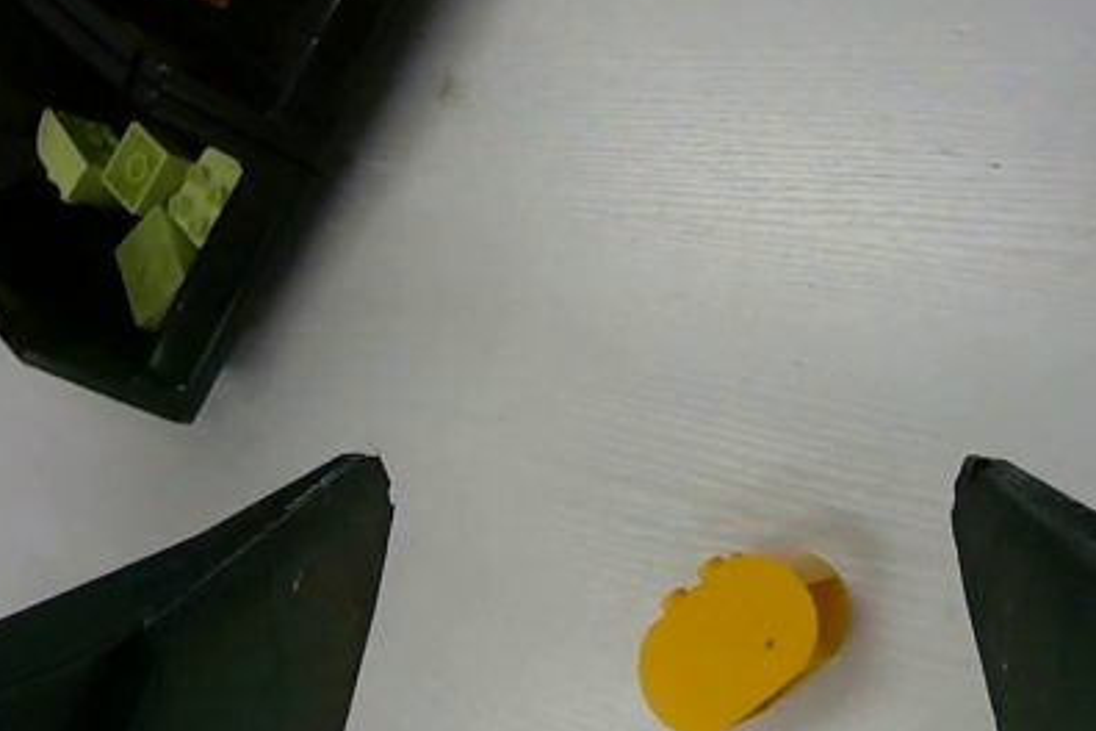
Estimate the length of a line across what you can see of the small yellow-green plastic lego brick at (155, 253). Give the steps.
Physical span ≈ 3.9 cm
Edge pixels: (131, 303), (171, 222)
Apparent span = √((171 − 131)² + (303 − 222)²) = 90 px
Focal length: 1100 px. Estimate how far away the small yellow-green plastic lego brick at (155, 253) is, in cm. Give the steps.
Distance = focal length × physical span / apparent span = 1100 × 3.9 / 90 = 47.7 cm
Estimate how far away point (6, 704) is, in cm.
6.7
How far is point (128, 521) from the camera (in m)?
0.489
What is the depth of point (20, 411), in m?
0.536
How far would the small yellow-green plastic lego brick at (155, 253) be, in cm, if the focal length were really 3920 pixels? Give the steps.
Distance = focal length × physical span / apparent span = 3920 × 3.9 / 90 = 169.9 cm
